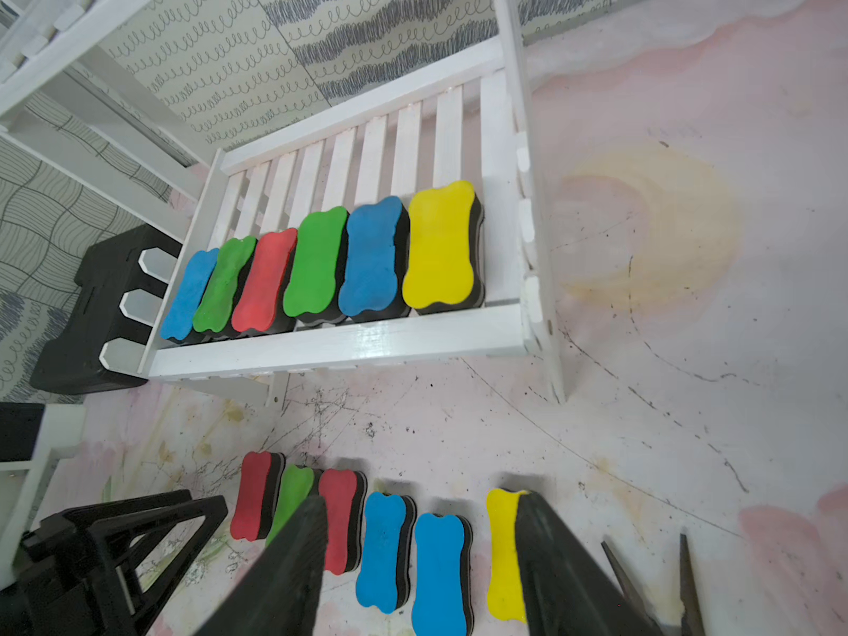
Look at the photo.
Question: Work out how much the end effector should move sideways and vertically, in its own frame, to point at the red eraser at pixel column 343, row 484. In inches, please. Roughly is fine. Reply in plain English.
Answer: Move the gripper 3 in to the left and 7 in down.

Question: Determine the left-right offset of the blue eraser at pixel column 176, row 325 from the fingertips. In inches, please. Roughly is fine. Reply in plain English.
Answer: Probably 7 in to the left.

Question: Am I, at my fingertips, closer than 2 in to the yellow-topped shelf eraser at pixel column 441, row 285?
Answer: no

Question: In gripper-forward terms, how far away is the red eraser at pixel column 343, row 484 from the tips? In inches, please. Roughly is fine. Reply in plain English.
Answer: Approx. 6 in.

